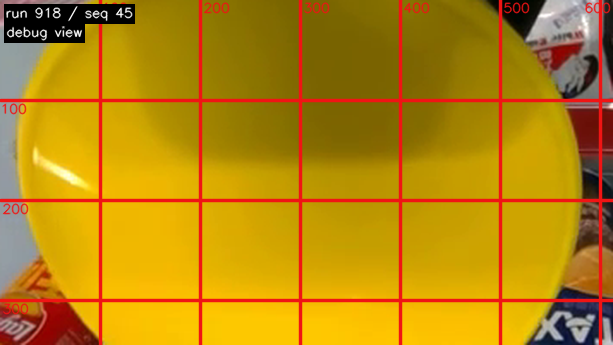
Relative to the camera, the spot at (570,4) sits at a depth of 26.0 inches.
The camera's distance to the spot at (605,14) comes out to 25.8 inches.
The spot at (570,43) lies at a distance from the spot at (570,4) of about 1.9 inches.
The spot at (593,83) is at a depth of 26.6 inches.
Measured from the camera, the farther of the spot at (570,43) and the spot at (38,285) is the spot at (570,43).
